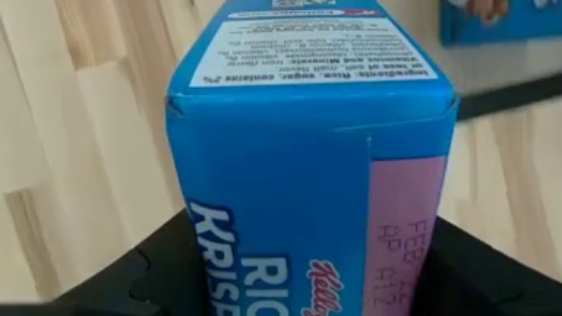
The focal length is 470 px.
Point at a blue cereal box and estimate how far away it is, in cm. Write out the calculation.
Position in the image: (312, 100)
Edge pixels: (180, 184), (441, 184)
Apparent size = 441 - 180 = 261 px
Real size ≈ 3.7 cm
Depth = focal length × real size / apparent size = 470 × 3.7 / 261 = 6.7 cm
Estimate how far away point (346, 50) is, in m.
0.077
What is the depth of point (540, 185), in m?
0.383
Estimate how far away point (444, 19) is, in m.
0.356
